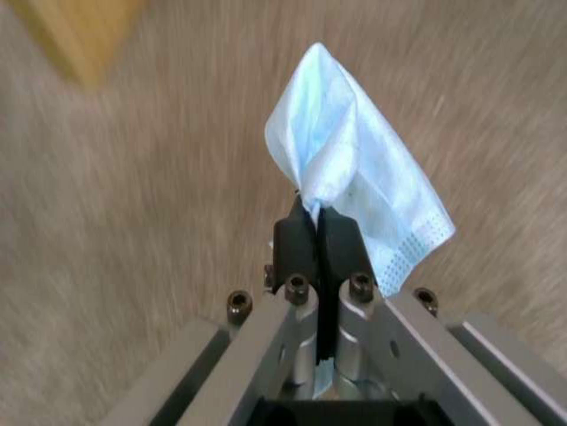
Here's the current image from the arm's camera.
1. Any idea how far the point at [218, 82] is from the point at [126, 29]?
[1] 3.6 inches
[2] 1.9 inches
[1]
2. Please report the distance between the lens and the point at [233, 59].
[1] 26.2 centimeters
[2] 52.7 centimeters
[1]
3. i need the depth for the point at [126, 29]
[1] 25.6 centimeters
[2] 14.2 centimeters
[1]
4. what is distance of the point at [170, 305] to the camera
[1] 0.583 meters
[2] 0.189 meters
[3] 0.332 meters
[2]
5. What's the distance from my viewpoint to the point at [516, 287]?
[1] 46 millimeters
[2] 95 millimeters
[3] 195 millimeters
[3]
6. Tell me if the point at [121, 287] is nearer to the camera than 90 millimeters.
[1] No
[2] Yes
[1]
